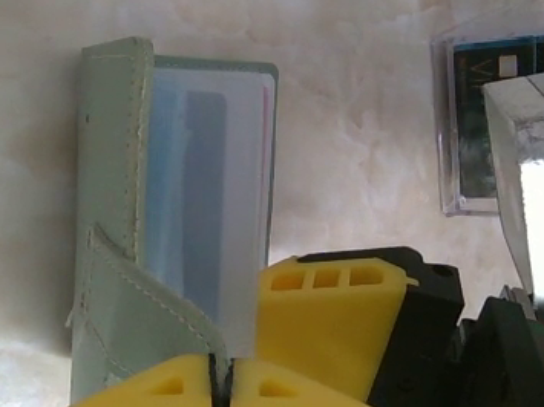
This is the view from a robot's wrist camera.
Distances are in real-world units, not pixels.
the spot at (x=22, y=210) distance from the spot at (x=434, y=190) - 243 mm.
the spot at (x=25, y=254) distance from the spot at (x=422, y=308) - 117 mm.
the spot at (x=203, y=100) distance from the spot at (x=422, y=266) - 88 mm.
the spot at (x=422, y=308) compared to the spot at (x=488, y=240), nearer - The spot at (x=422, y=308).
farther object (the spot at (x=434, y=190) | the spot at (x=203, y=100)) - The spot at (x=434, y=190).
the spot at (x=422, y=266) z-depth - 187 mm.
